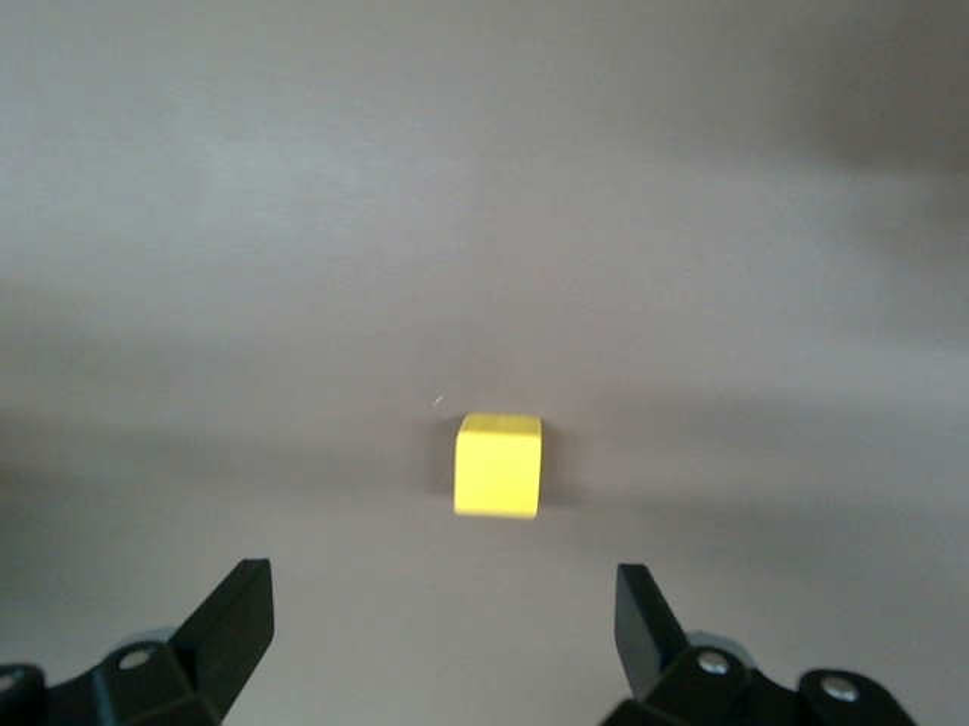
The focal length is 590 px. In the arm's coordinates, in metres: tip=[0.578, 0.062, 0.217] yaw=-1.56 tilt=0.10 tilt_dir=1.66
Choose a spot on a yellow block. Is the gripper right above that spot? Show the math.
Yellow block: pixel (500, 446)
Spot straight below the gripper: (498, 426)
Gap right in the image ≈ 0.002 m
Gap up in the image ≈ -0.010 m
Image right, in the arm's axes = (cos(yaw), sin(yaw)) = (cos(-1.56), sin(-1.56)) = (0.011, -1.000)
Image up, in the arm's axes = (-sin(yaw), cos(yaw)) = (1.000, 0.011)
Move = gap right * image right + gap up * image up = 0.002 * (0.011, -1.000) + (-0.010) * (1.000, 0.011) = (-0.010, -0.002) m
Goal = tip + move = (0.578, 0.062) + (-0.010, -0.002) = (0.568, 0.060) m
Distance to move = sqrt((-0.010)^2 + (-0.002)^2) = 0.010 m
Lined up (within 0.02 m)? 0.010 < 0.02, so yes
